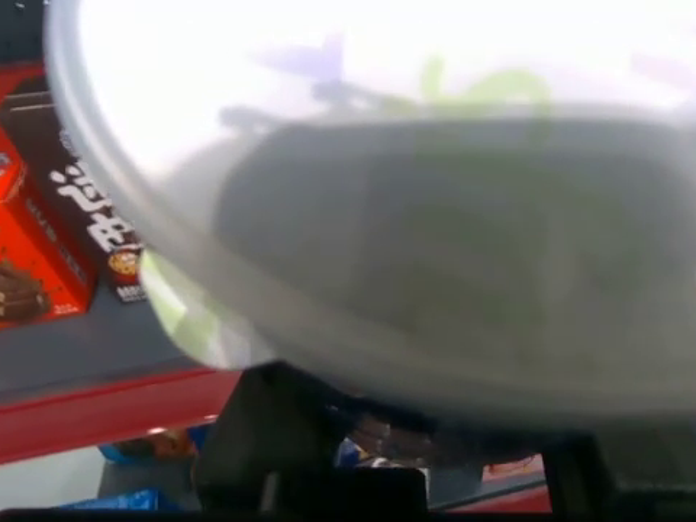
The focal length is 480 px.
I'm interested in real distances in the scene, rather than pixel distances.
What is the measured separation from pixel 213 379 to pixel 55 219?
0.443 ft

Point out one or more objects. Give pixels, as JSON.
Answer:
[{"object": "round container", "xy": [477, 218]}]

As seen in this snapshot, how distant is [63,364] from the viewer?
299mm

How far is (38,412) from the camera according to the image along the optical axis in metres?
0.285

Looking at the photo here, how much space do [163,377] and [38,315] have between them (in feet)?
0.330

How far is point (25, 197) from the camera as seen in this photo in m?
0.279

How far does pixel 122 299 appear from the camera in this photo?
32.4cm

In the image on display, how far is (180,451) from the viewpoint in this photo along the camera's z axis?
1.920 feet

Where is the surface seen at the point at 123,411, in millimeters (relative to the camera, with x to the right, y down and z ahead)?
(-131, 88, 289)

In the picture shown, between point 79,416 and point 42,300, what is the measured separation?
7.9cm

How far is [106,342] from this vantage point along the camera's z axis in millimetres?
305

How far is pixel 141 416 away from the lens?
29.1 cm

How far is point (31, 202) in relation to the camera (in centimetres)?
28.2

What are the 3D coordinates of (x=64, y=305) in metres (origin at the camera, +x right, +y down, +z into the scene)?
(-0.180, 0.028, 0.317)

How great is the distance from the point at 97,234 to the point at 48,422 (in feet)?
0.370
